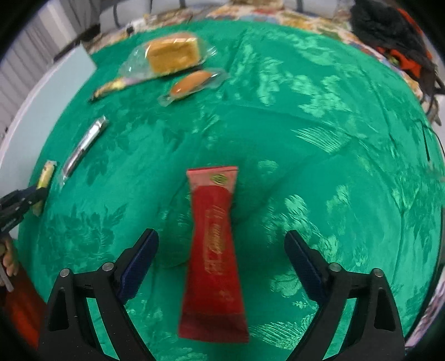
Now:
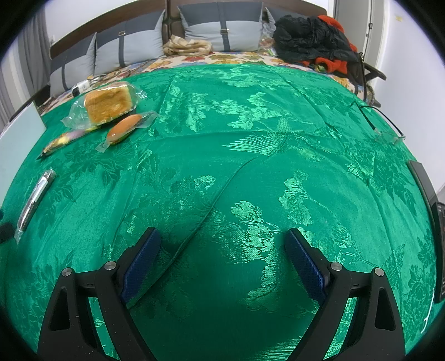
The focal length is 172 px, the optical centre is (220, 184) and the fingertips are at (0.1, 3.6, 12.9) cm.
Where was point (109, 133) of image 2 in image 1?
[172, 87]
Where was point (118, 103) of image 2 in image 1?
[184, 56]
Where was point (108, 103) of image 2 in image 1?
[173, 55]
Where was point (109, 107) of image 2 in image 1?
[174, 59]
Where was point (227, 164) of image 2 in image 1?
[292, 153]
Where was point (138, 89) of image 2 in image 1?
[206, 41]
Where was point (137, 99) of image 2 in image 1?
[206, 54]
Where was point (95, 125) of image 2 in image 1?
[157, 75]
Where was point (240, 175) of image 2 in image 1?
[300, 168]
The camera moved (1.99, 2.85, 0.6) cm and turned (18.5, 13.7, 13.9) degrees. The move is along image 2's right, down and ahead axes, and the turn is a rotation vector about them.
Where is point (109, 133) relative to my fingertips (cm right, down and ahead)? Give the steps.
In image 1: (172, 87)
Lens distortion: significant, but it mostly cancels in the depth
Corrected for the turn = (172, 87) rotated by (-18.5, -13.7, -13.9) degrees = (116, 163)
Disparity in y = 163 − 133 = 30 px
Pixels from centre = 163 − 184 = -21 px
Depth = (focal length × move down − pixels from centre × move ahead) ÷ disparity = (172 × 2.85 − (-21) × 0.6) ÷ 30 = (490.2 − (-12.6)) ÷ 30 = 502.8 ÷ 30 = 16.8 cm
Right of the camera ≈ -13.4 cm
Down from the camera ≈ -6.1 cm
From the fingertips = (right, down, depth) − fingertips = (-13.4, -6.1, 16.8) − (0.1, 3.6, 12.9) = (-13.5, -9.7, 3.9) cm
Would closing now pinch that exact spot? no
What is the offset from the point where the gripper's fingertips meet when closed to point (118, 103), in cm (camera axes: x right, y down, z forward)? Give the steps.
In image 1: (184, 56)
Lens distortion: too large to triangulate
Depth ≈ 19.0 cm
Right of the camera ≈ -14.4 cm
Down from the camera ≈ -11.4 cm
From the fingertips = (right, down, depth) − fingertips = (-14.4, -11.4, 19.0) − (0.1, 3.6, 12.9) = (-14.5, -15.0, 6.1) cm
Would closing now pinch that exact spot? no
